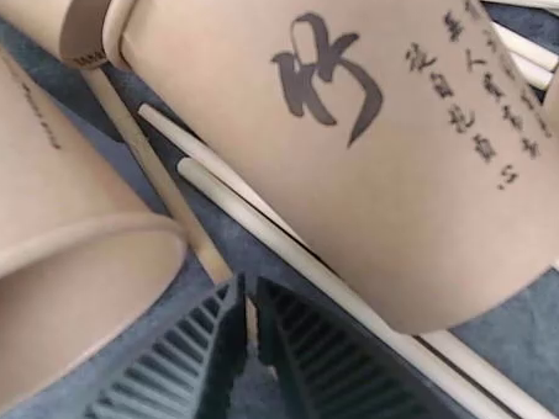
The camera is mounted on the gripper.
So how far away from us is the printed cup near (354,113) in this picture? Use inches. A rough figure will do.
~4 inches
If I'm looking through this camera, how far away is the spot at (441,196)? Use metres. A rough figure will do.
~0.09 metres
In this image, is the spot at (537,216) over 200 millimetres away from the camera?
no
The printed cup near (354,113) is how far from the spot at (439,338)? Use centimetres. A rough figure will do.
~8 centimetres
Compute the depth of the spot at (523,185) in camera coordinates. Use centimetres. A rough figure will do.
~10 centimetres
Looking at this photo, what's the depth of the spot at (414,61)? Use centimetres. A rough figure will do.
~9 centimetres
